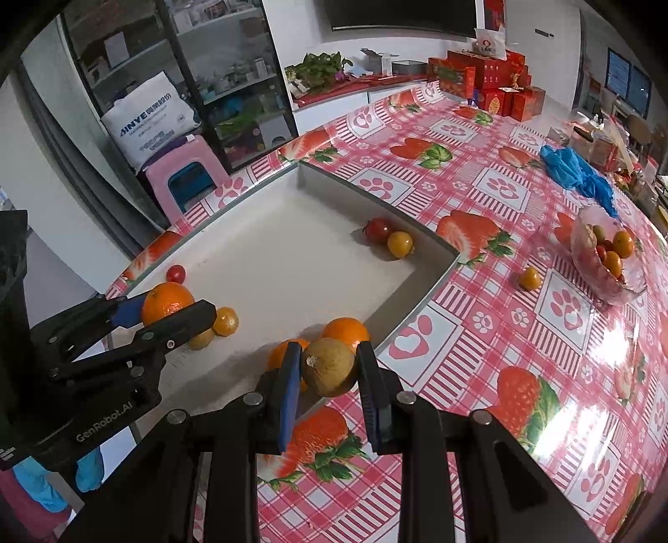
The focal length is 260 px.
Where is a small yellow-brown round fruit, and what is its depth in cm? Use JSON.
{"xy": [400, 242], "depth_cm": 21.1}
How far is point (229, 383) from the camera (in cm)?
18.5
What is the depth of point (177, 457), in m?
0.047
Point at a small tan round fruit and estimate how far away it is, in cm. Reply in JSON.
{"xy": [328, 362], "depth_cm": 9.9}
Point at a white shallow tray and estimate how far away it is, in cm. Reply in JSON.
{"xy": [286, 255], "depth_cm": 24.7}
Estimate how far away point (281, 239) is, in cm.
26.1
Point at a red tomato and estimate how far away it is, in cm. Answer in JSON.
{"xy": [177, 272], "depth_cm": 23.9}
